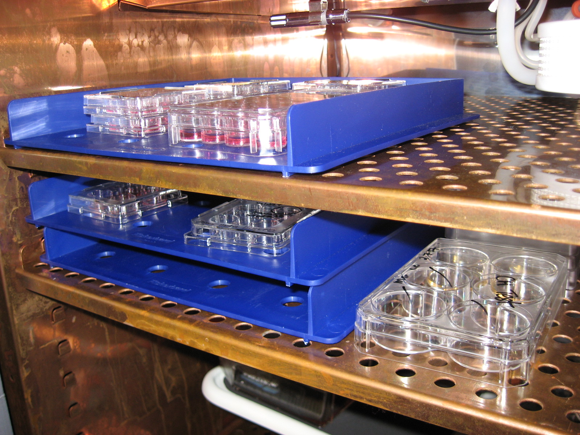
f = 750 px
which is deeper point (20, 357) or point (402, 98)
point (20, 357)
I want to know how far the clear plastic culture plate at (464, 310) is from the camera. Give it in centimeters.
approx. 40.7 cm
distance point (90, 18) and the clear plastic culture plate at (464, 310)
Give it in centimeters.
approx. 33.0 cm
